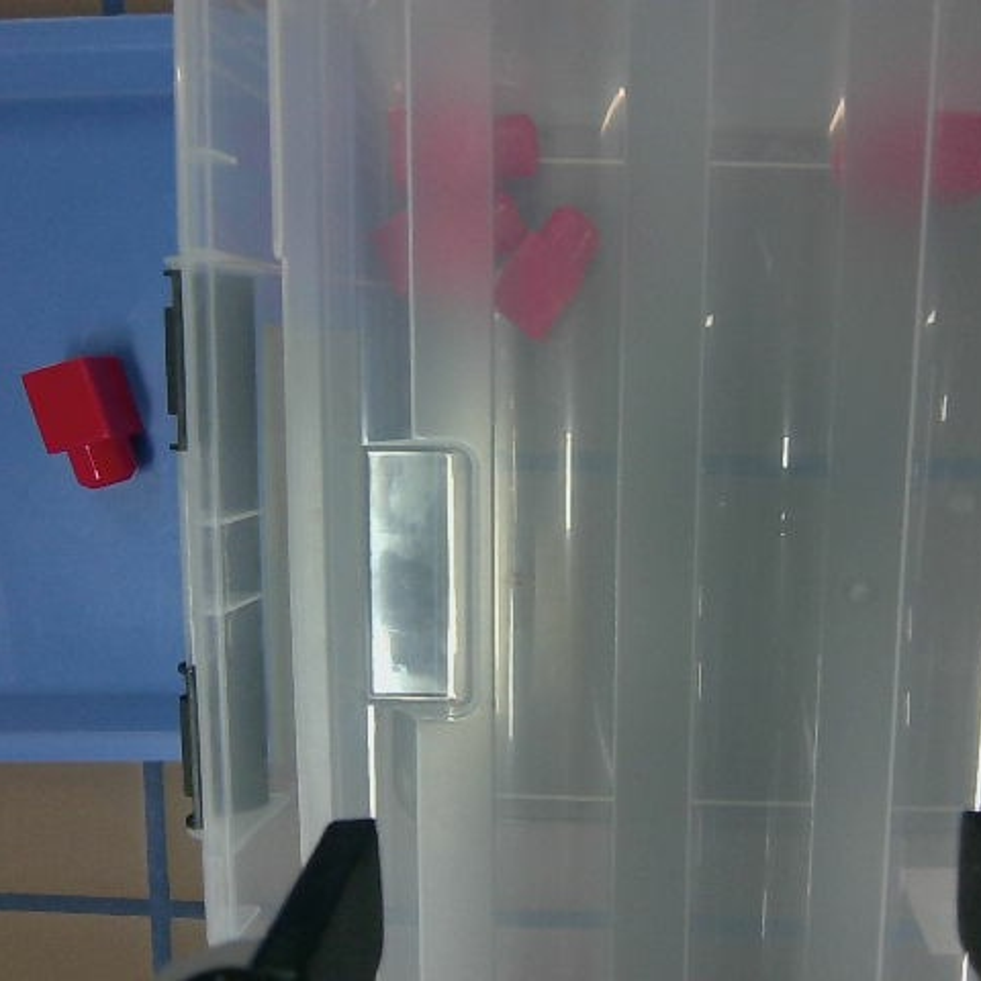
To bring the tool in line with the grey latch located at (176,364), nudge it left.
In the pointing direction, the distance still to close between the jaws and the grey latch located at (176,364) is 12.5 cm.
